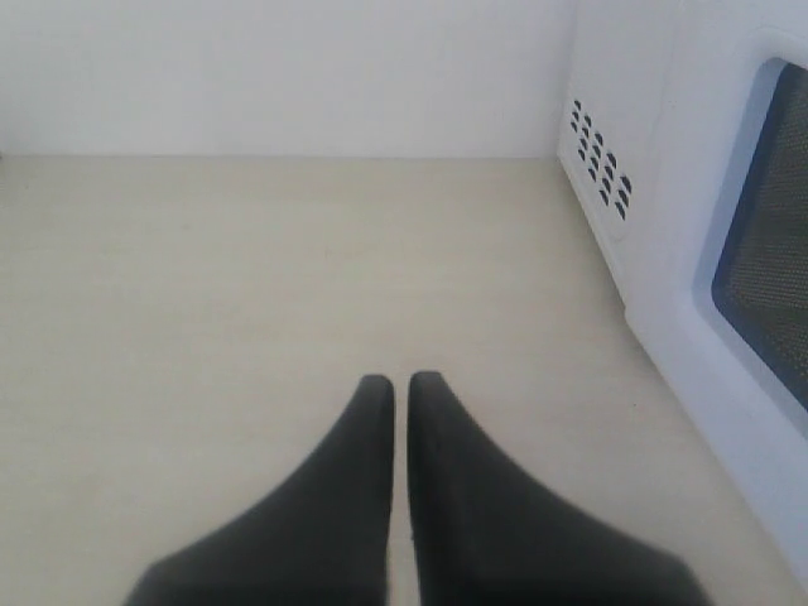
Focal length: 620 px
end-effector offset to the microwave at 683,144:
right 15.4 cm, up 1.8 cm and forward 24.9 cm
